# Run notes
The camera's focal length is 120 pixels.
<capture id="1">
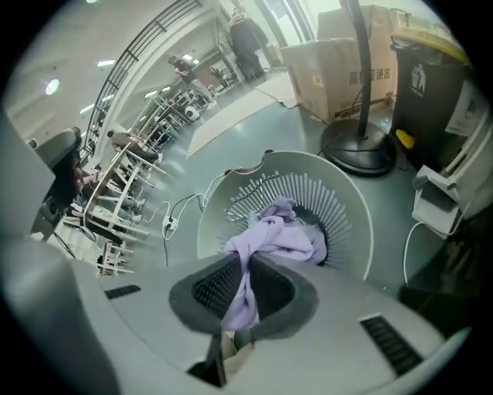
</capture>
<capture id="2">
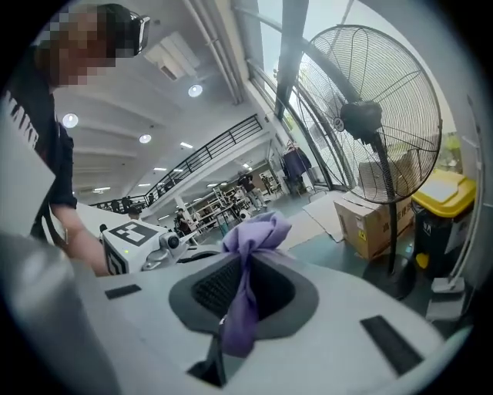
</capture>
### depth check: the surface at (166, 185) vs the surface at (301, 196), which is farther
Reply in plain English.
It would be the surface at (166, 185).

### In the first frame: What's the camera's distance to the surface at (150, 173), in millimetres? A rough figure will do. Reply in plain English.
It's roughly 2479 millimeters from the lens.

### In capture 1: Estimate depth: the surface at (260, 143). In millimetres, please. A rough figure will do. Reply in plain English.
Around 785 millimeters.

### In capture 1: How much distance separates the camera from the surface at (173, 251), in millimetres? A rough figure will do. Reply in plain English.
That's 713 millimeters.

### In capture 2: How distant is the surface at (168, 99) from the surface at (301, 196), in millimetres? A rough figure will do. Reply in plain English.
It's about 5988 millimeters.

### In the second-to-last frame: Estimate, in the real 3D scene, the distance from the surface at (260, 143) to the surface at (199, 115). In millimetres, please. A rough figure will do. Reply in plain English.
It's about 2924 millimeters.

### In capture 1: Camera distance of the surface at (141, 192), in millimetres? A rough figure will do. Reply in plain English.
About 2207 millimeters.

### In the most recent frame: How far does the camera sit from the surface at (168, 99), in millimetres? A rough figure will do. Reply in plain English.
3221 millimeters.

